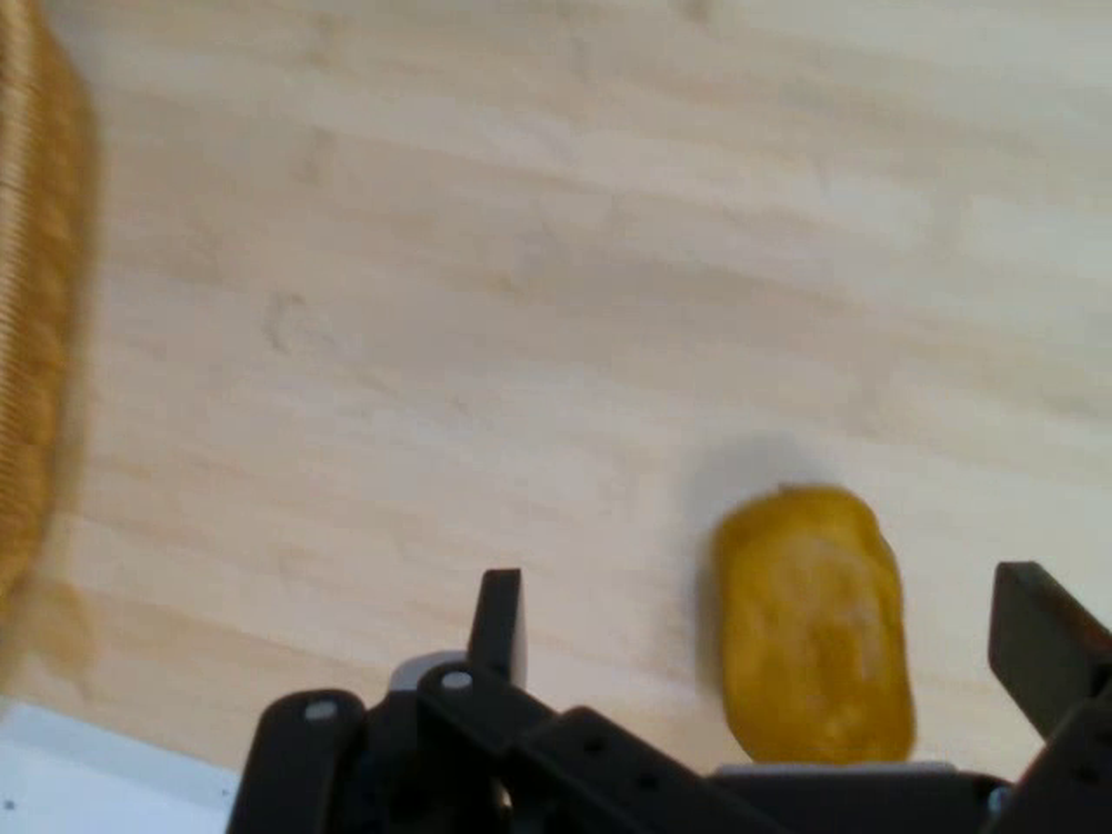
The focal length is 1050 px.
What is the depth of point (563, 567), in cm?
35.5
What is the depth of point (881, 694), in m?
0.290
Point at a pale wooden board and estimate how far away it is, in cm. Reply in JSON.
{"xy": [476, 285], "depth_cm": 38.2}
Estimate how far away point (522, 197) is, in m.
0.388
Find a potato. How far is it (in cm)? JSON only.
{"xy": [817, 687], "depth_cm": 29.1}
